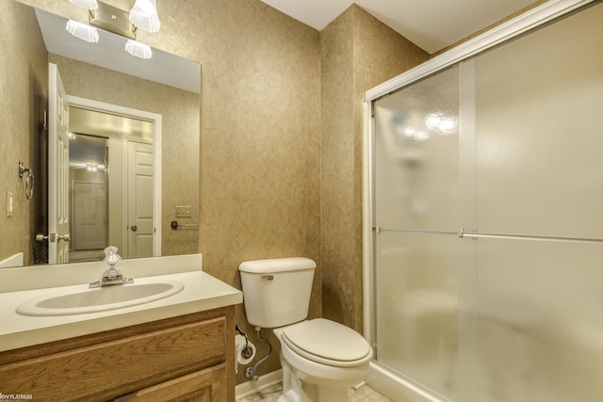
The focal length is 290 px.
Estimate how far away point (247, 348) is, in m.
1.501
